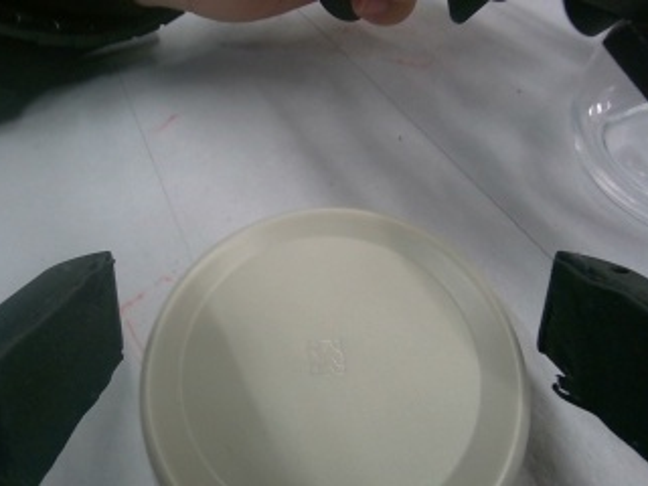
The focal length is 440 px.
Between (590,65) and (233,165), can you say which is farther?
(590,65)

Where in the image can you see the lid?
(337,355)

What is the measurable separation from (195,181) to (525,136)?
0.376 feet

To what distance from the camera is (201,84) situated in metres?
0.18

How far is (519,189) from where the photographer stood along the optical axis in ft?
0.47

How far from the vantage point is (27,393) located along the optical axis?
59mm

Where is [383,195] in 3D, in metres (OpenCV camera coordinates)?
(0.019, -0.015, 0.144)

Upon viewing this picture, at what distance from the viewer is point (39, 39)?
163mm

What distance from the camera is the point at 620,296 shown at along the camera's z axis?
0.240 feet

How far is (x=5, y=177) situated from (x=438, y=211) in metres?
0.16

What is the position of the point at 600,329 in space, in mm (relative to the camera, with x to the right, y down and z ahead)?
(46, 14, 77)

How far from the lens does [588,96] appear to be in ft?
0.55

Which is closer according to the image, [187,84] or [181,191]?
[181,191]

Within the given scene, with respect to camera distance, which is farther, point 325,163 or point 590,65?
point 590,65

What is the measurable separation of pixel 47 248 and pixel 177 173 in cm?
5.0

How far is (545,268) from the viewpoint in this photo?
0.413 ft

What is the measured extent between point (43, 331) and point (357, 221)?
7.6 cm

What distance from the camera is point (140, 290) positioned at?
12.7cm
